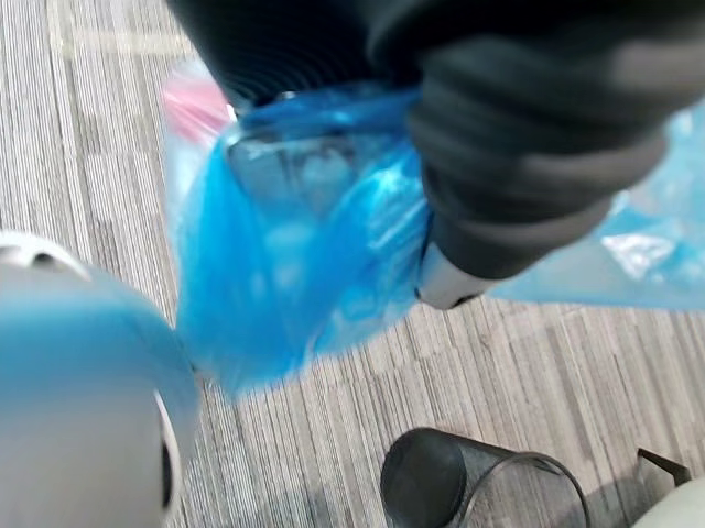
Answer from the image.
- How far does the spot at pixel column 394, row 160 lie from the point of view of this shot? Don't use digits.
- Eight centimetres
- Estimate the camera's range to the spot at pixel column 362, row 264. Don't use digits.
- Ten centimetres
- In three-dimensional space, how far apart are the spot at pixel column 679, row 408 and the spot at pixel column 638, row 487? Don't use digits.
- Thirty-two centimetres
